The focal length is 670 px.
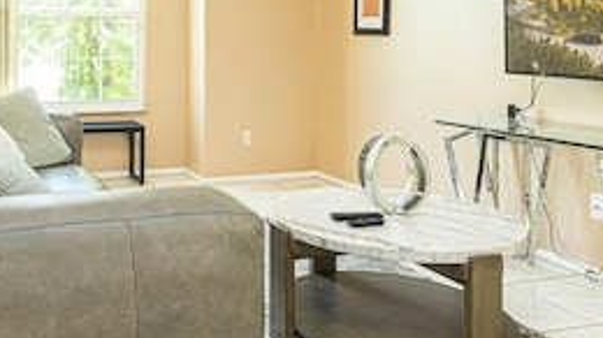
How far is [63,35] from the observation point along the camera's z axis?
510 cm

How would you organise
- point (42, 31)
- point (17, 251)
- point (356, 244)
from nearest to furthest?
point (17, 251), point (356, 244), point (42, 31)

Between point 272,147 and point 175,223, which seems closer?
point 175,223

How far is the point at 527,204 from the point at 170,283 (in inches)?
116

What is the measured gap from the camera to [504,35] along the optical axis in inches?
160

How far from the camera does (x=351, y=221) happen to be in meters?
2.57

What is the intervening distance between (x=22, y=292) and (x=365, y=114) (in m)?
4.15

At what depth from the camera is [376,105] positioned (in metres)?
5.20

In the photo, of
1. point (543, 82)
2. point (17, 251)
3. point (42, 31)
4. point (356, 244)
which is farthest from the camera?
point (42, 31)

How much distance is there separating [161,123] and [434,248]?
369 centimetres

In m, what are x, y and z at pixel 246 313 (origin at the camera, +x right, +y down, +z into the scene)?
(-0.14, 0.34, 1.67)

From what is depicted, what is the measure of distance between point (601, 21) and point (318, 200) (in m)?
1.64

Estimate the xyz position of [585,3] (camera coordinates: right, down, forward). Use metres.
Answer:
(1.30, -0.80, 3.54)

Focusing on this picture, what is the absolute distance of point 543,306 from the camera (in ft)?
11.0

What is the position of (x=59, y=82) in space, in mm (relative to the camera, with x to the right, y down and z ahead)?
(-1938, -686, 5119)

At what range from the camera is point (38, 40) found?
4984 millimetres

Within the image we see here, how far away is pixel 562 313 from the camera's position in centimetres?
329

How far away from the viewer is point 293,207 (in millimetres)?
2728

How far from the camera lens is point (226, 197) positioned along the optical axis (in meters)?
1.70

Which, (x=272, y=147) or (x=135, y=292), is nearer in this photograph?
(x=135, y=292)

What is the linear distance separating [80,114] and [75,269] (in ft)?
13.3

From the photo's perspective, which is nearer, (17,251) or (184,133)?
(17,251)

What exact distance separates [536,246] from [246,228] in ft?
9.27
